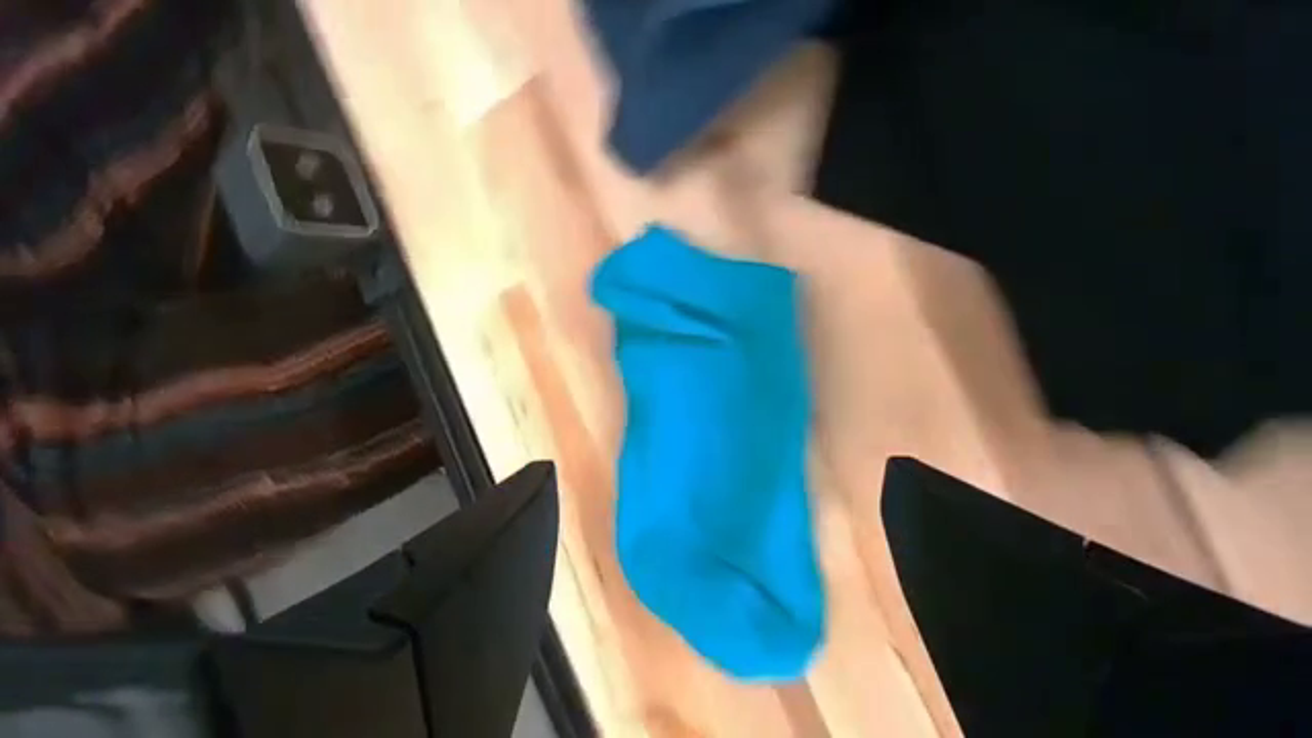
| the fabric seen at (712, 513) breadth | 0.068m. |
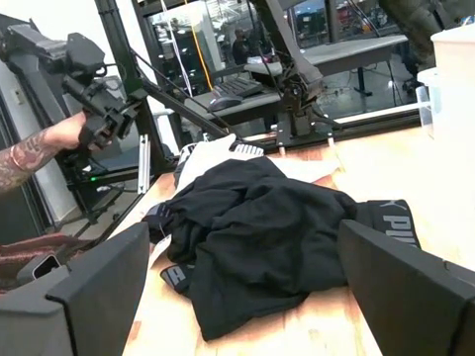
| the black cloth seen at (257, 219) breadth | 0.225m. |
